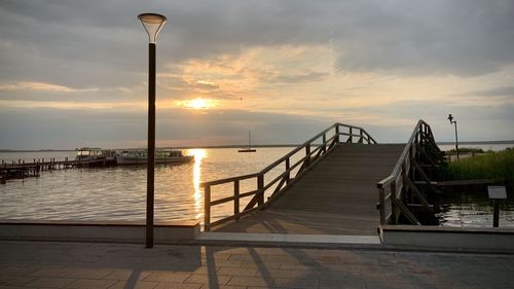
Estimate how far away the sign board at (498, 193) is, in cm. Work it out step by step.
Opposite edges: (487, 192), (506, 192)
Physical size ≈ 32.0 cm
Size in pixels = 506 - 487 = 19 px
Focal length ≈ 410 px
Distance from the camera = focal length · physical size / size in pixels = 410 · 32.0 / 19 = 690.5 cm
